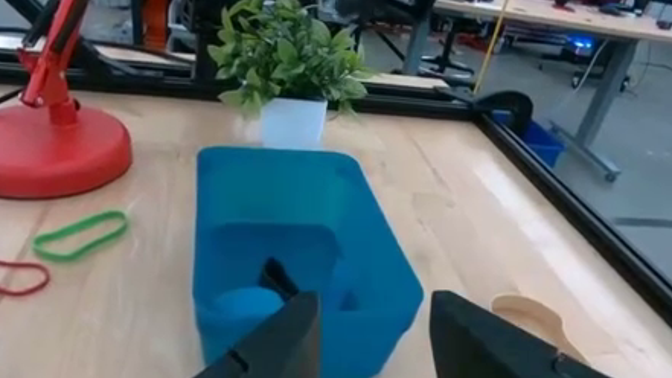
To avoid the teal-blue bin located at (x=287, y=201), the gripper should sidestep right.
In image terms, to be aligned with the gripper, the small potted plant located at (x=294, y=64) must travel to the right.
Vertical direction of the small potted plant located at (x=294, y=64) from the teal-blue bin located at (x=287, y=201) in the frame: up
